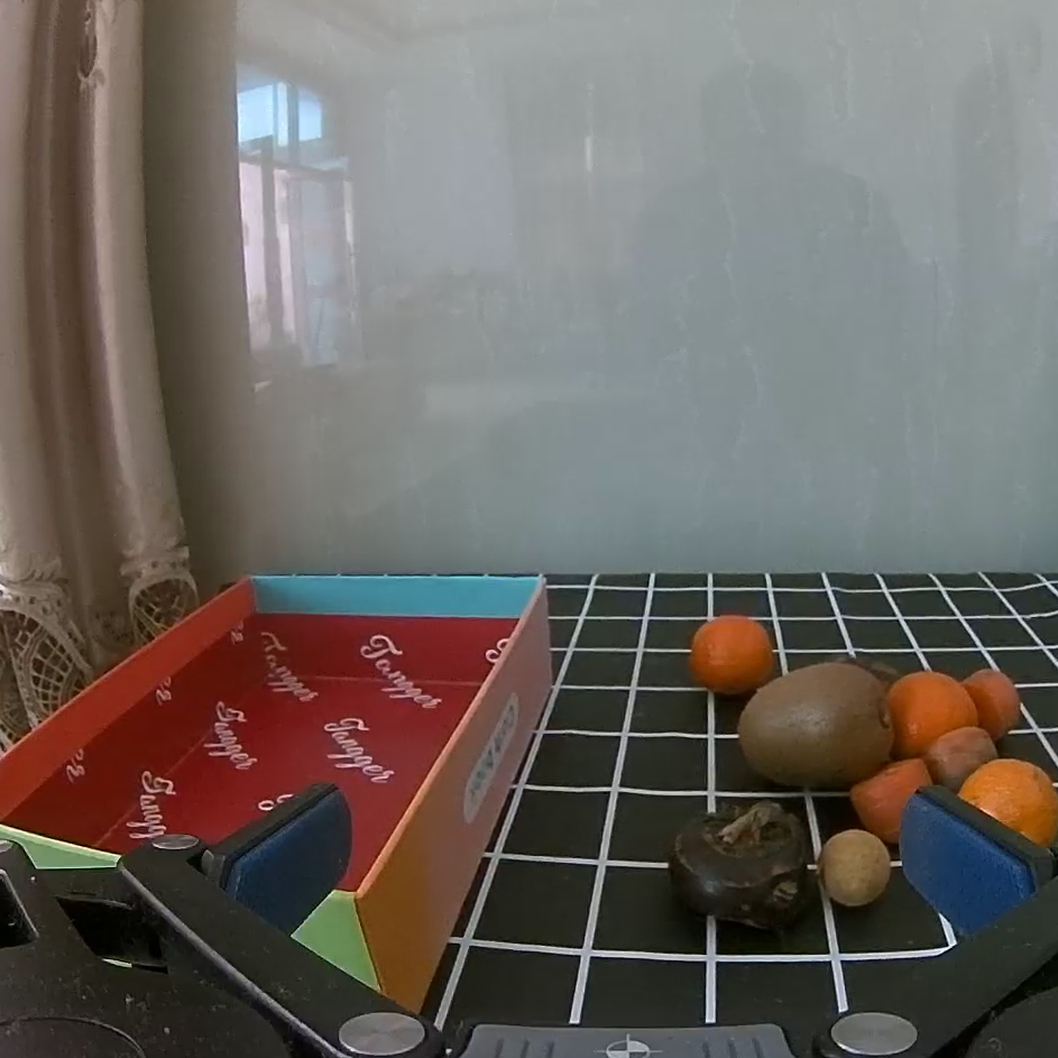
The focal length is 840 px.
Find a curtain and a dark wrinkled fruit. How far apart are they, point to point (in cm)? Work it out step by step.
Curtain: pixel (55, 261), depth ≈ 49.5 cm
Dark wrinkled fruit: pixel (744, 865), depth ≈ 24.8 cm
Gap in the image plane ≈ 58.5 cm
Depth gap = 49.5 - 24.8 = 24.7 cm
Straight-line distance = √(gap in the image plane² + depth gap²) = √(58.5² + 24.7²) = 63.5 cm
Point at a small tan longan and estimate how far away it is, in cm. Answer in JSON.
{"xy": [852, 865], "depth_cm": 25.2}
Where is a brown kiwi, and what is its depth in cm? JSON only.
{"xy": [816, 726], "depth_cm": 30.3}
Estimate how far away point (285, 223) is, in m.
0.56
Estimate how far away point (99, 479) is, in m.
0.57
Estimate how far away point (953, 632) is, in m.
0.47
